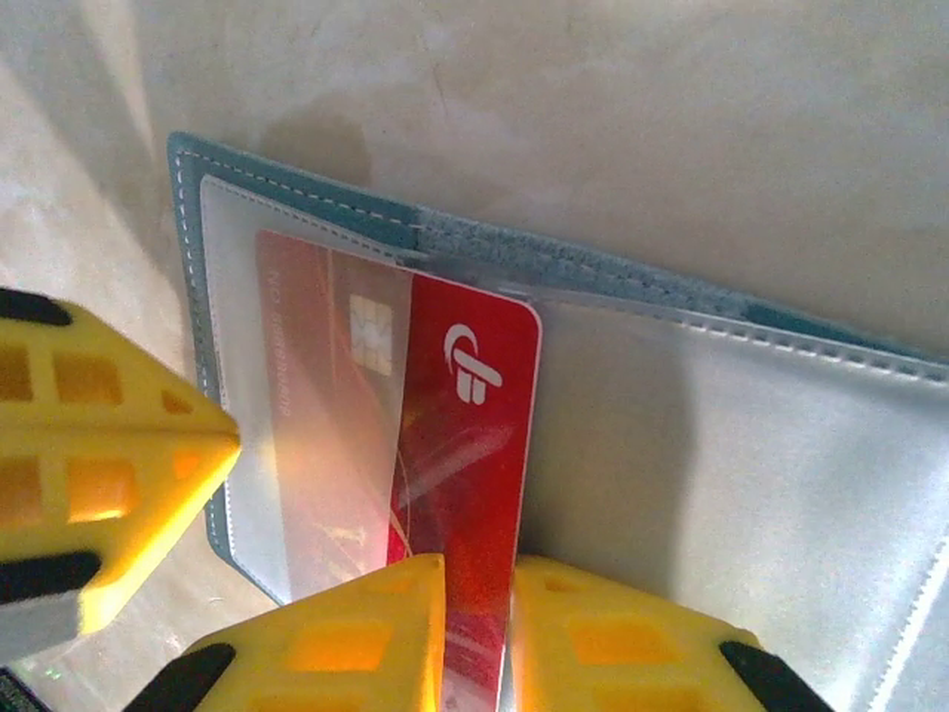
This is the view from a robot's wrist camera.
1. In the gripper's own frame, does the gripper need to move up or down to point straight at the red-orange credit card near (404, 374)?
up
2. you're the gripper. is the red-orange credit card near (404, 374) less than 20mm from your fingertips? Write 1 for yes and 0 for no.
0
